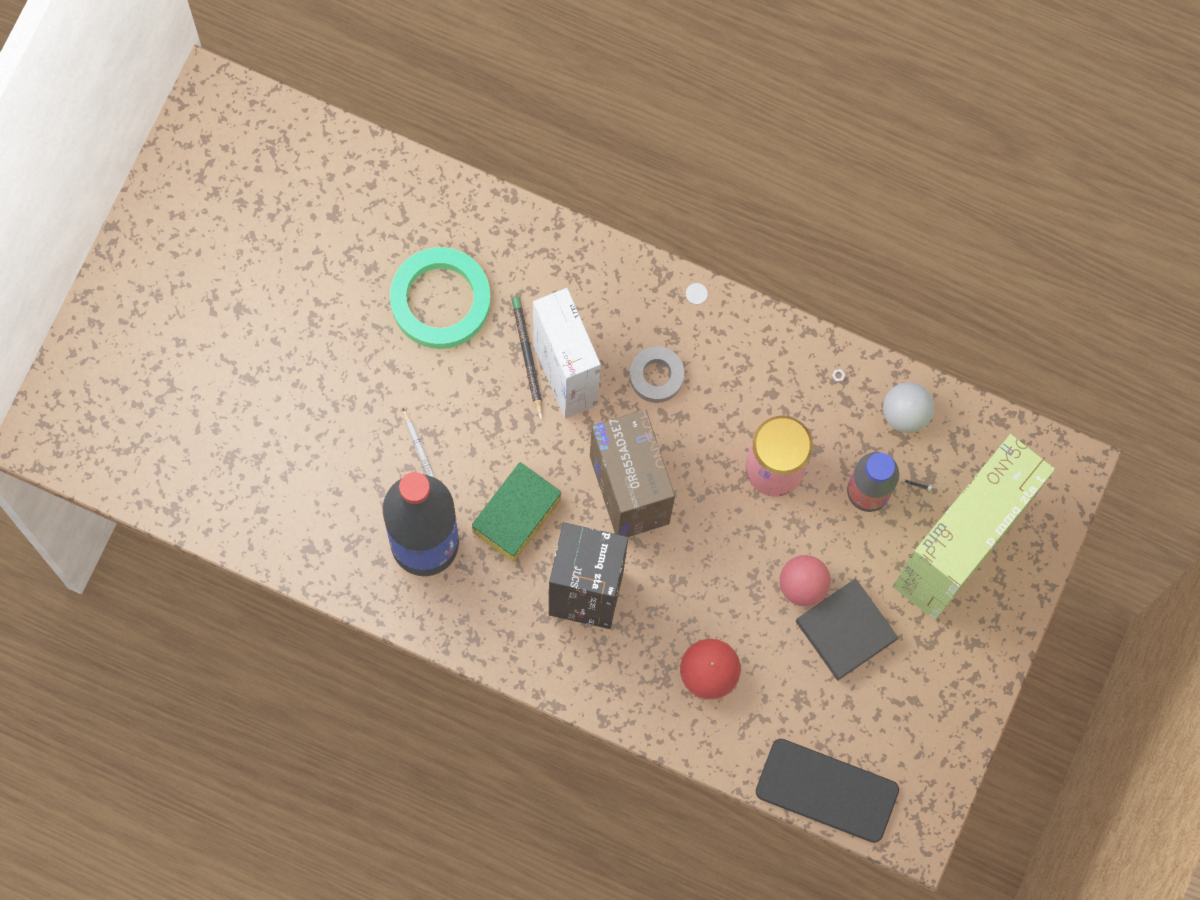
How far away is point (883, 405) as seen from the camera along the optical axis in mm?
3533

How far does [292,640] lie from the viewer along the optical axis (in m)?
4.305

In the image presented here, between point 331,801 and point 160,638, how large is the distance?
324 millimetres

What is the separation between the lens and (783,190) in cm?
445.8

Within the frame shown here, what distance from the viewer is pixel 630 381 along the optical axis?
3.556m

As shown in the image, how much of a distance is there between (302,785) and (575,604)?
0.987 m

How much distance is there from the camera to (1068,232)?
14.609ft

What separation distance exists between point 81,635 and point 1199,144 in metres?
1.708

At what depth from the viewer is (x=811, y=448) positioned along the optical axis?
342.6cm

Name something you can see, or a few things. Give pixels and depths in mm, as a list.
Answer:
- sponge (516, 511): 3485 mm
- box (631, 474): 3381 mm

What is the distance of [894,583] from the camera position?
3495mm

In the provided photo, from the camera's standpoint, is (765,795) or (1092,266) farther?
(1092,266)

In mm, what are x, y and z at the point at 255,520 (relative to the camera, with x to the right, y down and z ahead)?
(-383, 78, 3519)

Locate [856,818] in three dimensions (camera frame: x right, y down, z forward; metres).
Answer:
(0.280, 0.402, 3.450)

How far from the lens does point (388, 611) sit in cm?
349.9

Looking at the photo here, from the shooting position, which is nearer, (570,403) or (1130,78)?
(570,403)

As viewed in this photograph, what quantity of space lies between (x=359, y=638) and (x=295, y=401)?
81.9cm

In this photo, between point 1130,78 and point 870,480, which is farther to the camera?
point 1130,78
